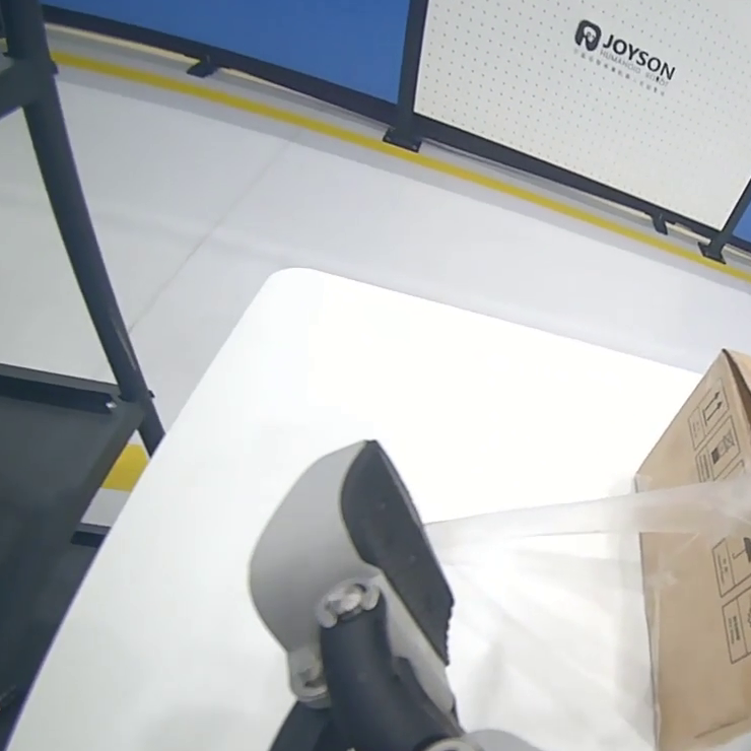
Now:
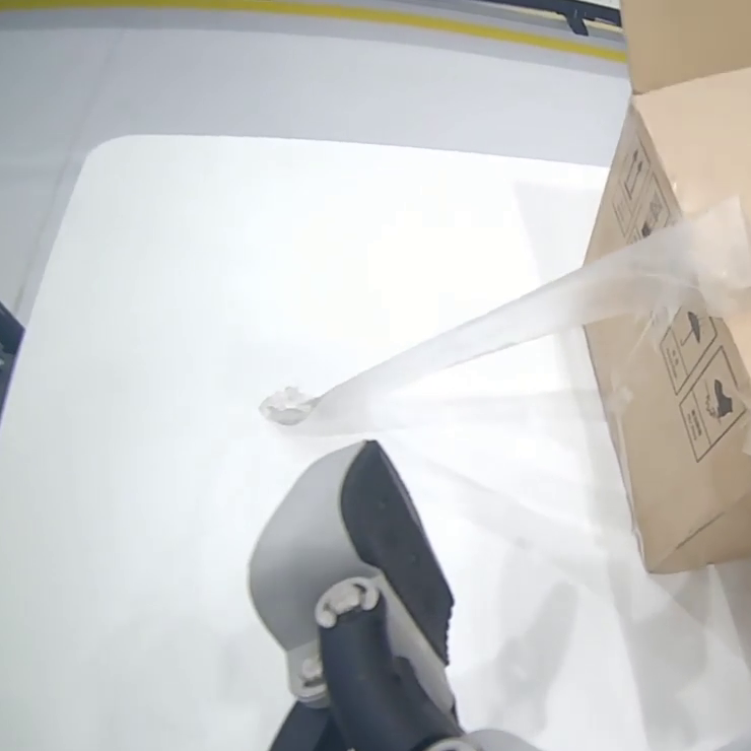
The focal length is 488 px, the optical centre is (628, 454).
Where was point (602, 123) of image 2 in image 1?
[663, 304]
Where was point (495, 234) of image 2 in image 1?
[577, 408]
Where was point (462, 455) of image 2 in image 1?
[515, 599]
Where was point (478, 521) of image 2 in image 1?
[517, 666]
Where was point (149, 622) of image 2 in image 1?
[214, 700]
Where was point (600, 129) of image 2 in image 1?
[660, 308]
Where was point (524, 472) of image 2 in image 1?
[564, 627]
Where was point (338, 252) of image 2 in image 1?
[451, 399]
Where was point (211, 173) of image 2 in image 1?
[368, 314]
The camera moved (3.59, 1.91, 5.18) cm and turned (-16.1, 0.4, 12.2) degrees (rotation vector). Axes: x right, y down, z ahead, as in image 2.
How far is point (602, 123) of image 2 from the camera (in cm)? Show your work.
In image 1: (663, 304)
Lens distortion: too large to triangulate
Depth by eye ≈ 171.0 cm
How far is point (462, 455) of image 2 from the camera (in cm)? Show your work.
In image 1: (515, 599)
Lens distortion: small
With the camera's turn undone = (515, 599) rotated by (16.1, -0.4, -12.2) degrees = (534, 479)
Parallax in x = 534 - 462 = 72 px
Pixels from centre = 534 - 628 = -94 px
Depth = (focal length × move right - pixels from centre × move ahead) / parallax = (488 × 3.59 - (-94) × 5.18) / 72 = (1751.92 - (-486.92)) / 72 = 2238.84 / 72 = 31.1 cm
